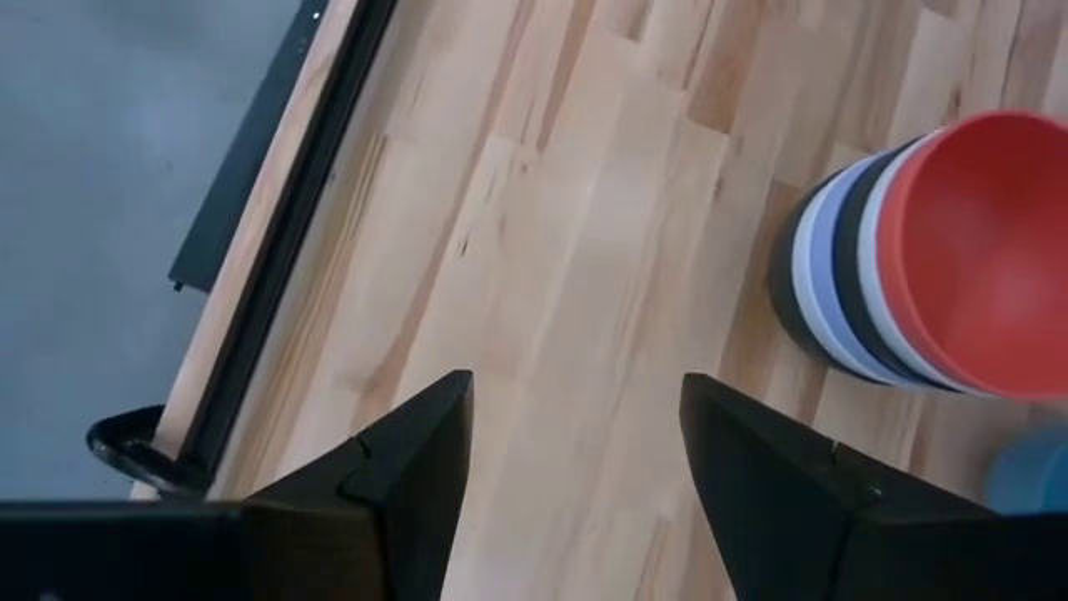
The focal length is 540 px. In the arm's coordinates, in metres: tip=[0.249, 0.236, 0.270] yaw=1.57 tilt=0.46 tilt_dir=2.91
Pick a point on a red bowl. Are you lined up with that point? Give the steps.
Red bowl: at (973, 219)
Going straight down, the gripper lands at: (509, 370)
Error right in the picture: about 0.288 m
Error up in the picture: about 0.093 m
Picture right, in the arm's axes = (cos(yaw), sin(yaw)) = (cos(1.57), sin(1.57)) = (0.001, 1.000)
Picture up, in the arm's axes = (-sin(yaw), cos(yaw)) = (-1.000, 0.001)
Move = error right * picture right + error up * picture up = 0.288 * (0.001, 1.000) + 0.093 * (-1.000, 0.001) = (-0.093, 0.288) m
Target = tip + move = (0.249, 0.236) + (-0.093, 0.288) = (0.156, 0.524) m
Length of the move = sqrt((-0.093)^2 + 0.288^2) = 0.303 m
Lined up (within 0.02 m)? 0.303 >= 0.02, so no
